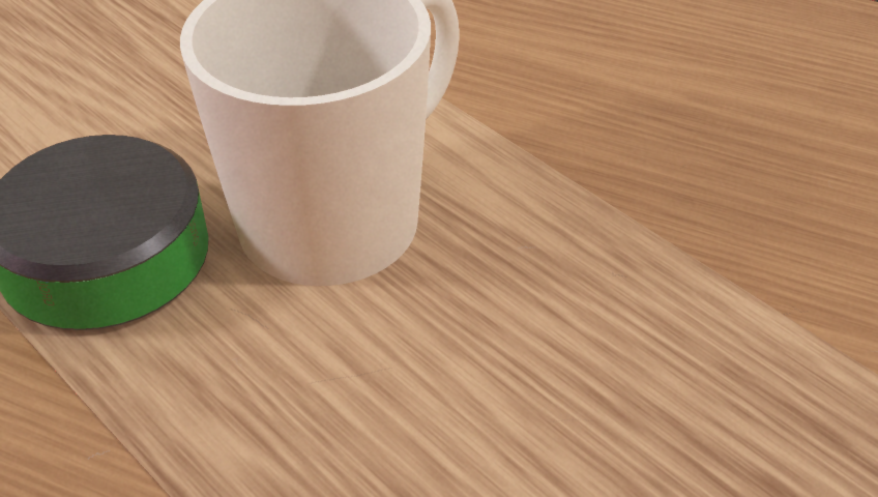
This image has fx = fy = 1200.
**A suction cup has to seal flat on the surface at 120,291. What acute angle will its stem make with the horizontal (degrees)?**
~0°

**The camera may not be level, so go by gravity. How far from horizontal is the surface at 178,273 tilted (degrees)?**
~90°

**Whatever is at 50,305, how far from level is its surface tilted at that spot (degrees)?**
~90°

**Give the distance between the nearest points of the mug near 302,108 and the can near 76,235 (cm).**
~0.9 centimeters

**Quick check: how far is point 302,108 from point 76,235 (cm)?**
~10.9 centimeters

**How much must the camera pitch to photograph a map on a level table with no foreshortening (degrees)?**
~46°

